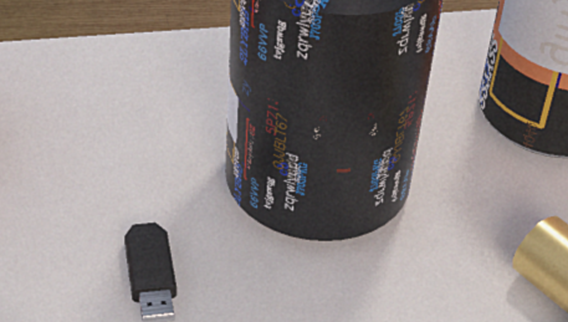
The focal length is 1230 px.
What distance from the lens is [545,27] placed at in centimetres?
49.5

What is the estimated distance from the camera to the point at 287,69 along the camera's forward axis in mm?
433

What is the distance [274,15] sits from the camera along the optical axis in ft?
1.38

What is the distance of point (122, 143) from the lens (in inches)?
20.90

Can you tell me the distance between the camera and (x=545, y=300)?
48.1 centimetres

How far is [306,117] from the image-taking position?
17.51 inches

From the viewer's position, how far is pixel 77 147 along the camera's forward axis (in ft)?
1.73

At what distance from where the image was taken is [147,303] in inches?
18.08
